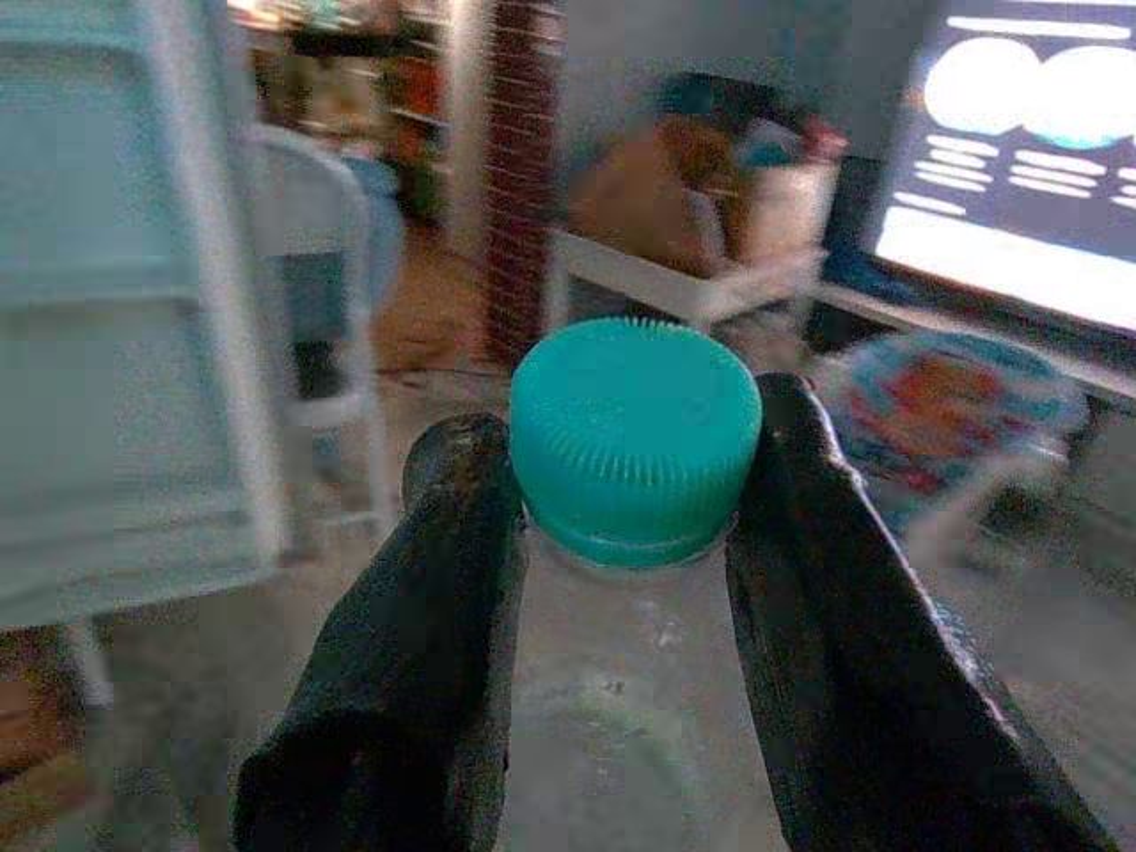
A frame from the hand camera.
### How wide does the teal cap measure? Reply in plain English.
Around 2.8 centimetres across.

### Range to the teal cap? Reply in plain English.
8.1 centimetres from the camera.

